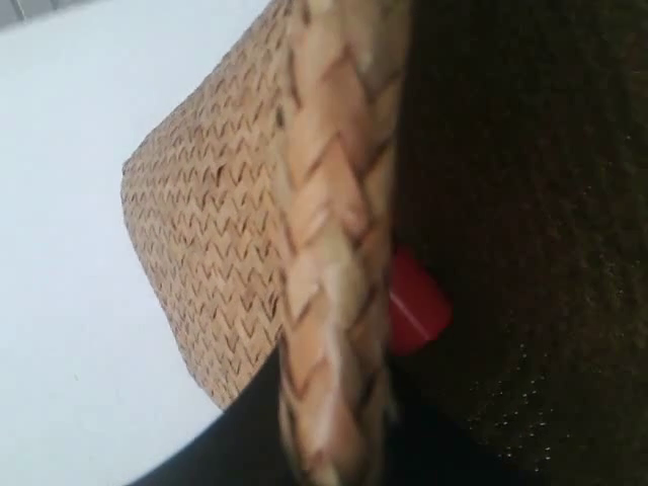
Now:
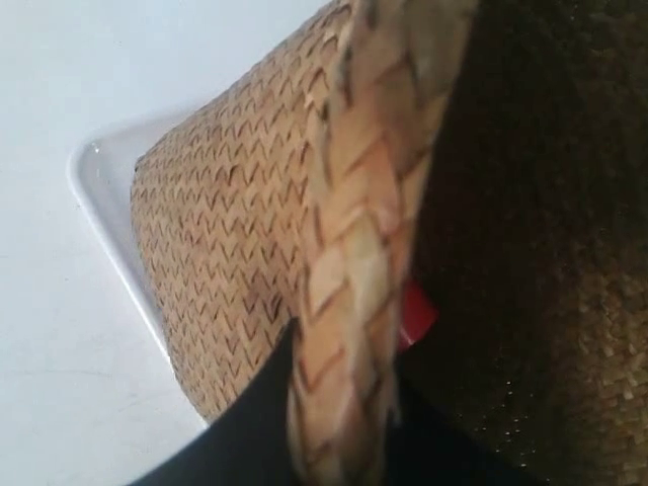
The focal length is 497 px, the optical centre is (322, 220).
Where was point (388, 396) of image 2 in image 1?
on the gripper
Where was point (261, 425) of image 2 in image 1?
on the gripper
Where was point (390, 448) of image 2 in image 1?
on the gripper
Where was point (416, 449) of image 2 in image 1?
on the gripper
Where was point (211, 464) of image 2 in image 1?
on the gripper
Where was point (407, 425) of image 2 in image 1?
on the gripper
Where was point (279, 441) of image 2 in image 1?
on the gripper
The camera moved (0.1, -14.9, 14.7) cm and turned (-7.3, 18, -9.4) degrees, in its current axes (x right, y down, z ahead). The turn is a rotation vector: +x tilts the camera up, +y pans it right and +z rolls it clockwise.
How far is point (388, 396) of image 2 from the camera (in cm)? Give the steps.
Same point in image 1: it moves with the camera, so can't triangulate
Estimated depth ≈ 7.2 cm
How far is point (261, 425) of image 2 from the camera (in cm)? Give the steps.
Same point in image 1: it moves with the camera, so can't triangulate
Estimated depth ≈ 7.3 cm
